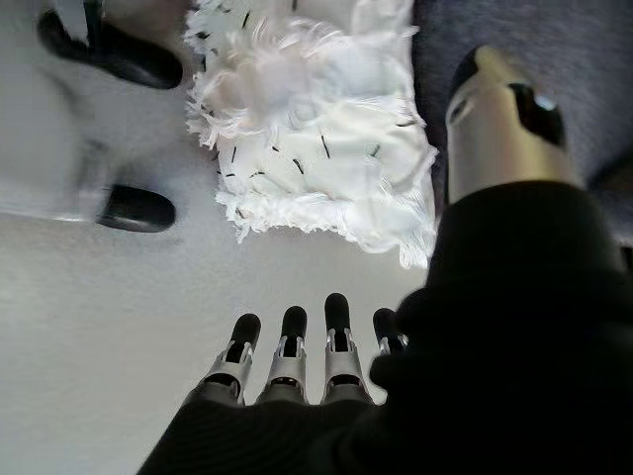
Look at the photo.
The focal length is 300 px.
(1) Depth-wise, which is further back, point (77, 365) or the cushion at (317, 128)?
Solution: Point (77, 365).
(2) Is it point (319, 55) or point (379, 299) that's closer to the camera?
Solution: Point (319, 55) sits closer.
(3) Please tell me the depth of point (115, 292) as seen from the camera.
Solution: It's roughly 51.0 centimetres from the lens.
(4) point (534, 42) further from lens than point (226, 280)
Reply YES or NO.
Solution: NO
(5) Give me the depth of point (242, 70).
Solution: Point (242, 70) sits about 35.0 centimetres away.
